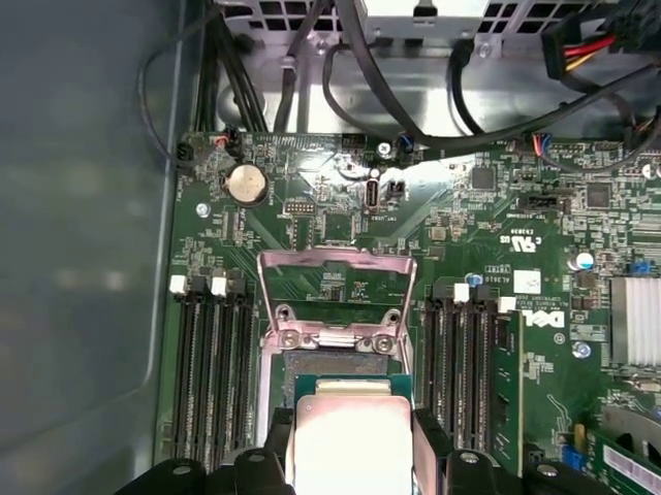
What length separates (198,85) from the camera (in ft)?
0.789

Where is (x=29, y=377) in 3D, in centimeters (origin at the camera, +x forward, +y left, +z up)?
(12.7, 9.5, -4.0)

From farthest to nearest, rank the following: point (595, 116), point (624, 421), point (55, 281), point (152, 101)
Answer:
point (595, 116) > point (152, 101) > point (624, 421) > point (55, 281)

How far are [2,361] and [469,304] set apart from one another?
18.2 centimetres

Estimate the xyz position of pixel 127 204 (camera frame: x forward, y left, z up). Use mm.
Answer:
(178, 89, 21)

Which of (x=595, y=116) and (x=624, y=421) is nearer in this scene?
(x=624, y=421)

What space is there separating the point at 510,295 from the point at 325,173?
113 millimetres

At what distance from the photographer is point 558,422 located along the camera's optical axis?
0.647 ft

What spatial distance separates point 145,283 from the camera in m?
0.197

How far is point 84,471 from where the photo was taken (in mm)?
157

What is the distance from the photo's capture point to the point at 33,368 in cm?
12.8

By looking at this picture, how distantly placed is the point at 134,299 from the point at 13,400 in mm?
70

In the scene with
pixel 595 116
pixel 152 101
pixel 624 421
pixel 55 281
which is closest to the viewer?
pixel 55 281

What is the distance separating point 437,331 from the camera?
202 mm

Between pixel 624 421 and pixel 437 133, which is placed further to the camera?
pixel 437 133

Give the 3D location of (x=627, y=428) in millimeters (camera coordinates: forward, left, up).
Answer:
(160, -118, -70)

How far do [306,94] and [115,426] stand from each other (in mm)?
196

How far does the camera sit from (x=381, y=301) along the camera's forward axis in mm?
208

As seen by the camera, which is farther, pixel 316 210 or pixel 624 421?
pixel 316 210

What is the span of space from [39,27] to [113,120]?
4.5 cm

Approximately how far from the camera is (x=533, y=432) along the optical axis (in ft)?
0.648

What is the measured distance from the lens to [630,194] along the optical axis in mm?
206

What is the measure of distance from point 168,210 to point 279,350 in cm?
9.3
